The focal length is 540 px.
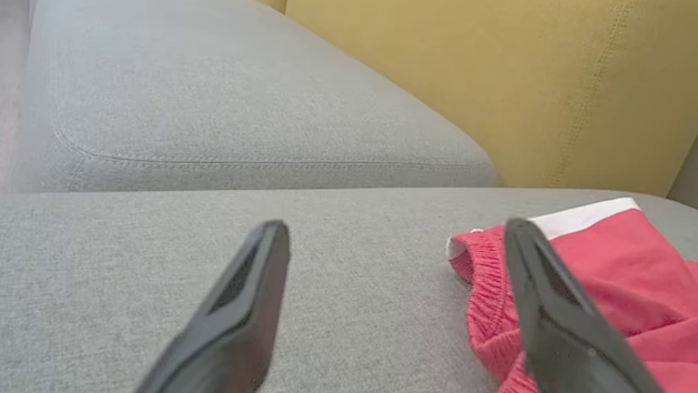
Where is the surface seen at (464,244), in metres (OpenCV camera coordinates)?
(0.066, 0.028, 0.304)

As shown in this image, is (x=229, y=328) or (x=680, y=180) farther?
(x=680, y=180)

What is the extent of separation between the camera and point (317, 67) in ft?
2.84

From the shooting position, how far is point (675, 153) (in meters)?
0.80

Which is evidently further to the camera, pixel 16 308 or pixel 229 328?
pixel 16 308

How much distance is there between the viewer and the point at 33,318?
240mm

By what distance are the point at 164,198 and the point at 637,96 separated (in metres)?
0.62

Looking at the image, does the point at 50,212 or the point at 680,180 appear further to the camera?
the point at 680,180

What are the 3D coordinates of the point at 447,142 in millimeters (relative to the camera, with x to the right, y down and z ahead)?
(135, -73, 732)

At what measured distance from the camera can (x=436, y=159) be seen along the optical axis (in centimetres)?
68.4

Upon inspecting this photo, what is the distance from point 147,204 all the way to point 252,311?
0.969 ft

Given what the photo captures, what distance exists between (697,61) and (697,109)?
0.09 metres

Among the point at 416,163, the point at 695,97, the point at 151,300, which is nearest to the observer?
the point at 151,300

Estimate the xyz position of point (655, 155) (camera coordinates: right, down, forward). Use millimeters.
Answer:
(463, -62, 781)

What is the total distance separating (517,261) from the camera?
97 millimetres

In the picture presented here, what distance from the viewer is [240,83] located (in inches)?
26.86

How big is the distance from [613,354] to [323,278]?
0.24 metres

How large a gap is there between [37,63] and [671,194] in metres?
1.00

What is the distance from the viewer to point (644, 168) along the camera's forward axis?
0.78m

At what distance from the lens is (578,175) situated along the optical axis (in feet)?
2.44

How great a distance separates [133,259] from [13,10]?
240.0 centimetres

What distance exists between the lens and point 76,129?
1.779ft

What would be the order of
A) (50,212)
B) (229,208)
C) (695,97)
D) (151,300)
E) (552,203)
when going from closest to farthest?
1. (151,300)
2. (50,212)
3. (229,208)
4. (552,203)
5. (695,97)
